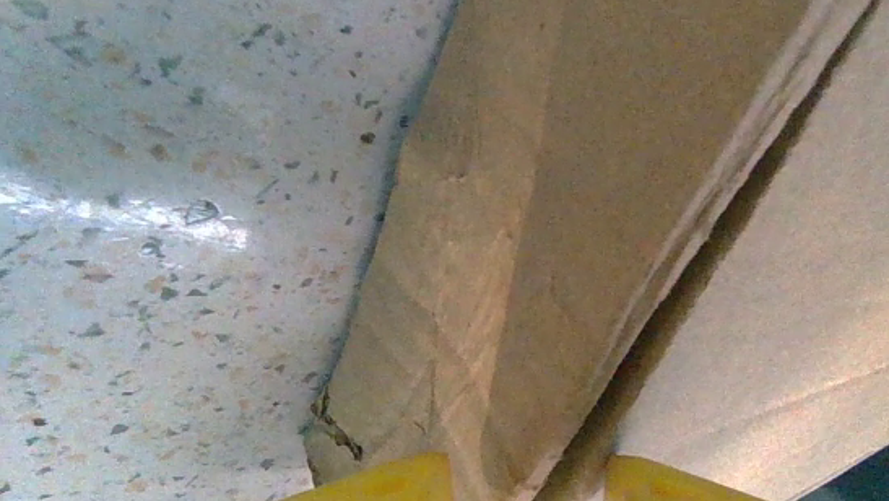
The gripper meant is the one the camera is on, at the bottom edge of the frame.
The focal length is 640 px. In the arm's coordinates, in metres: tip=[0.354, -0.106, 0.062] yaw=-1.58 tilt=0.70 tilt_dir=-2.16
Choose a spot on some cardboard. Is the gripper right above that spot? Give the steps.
Cardboard: pixel (654, 13)
Spot straight below the gripper: (503, 455)
Gap right in the picture ≈ 0.029 m
Gap up in the picture ≈ 0.058 m
Picture right, in the arm's axes = (cos(yaw), sin(yaw)) = (cos(-1.58), sin(-1.58)) = (-0.009, -1.000)
Picture up, in the arm's axes = (-sin(yaw), cos(yaw)) = (1.000, -0.009)
Move = gap right × picture right + gap up × picture up = 0.029 × (-0.009, -1.000) + 0.058 × (1.000, -0.009) = (0.058, -0.030) m
Goal = tip + move = (0.354, -0.106) + (0.058, -0.030) = (0.412, -0.136) m
Length of the move = √(0.058² + (-0.030)²) = 0.065 m
Lined up (within 0.02 m)? 0.065 ≥ 0.02, so no
